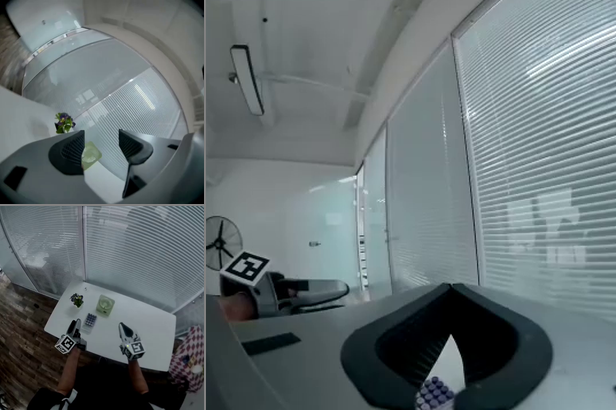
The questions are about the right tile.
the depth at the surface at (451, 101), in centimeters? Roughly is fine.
77 cm.
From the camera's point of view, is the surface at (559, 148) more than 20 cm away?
Yes.
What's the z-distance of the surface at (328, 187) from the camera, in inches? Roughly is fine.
114 in.
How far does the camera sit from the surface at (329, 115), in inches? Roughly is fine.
108 in.
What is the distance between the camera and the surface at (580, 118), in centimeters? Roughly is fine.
28 cm.
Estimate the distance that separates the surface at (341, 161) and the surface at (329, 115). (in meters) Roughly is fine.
0.81 m.
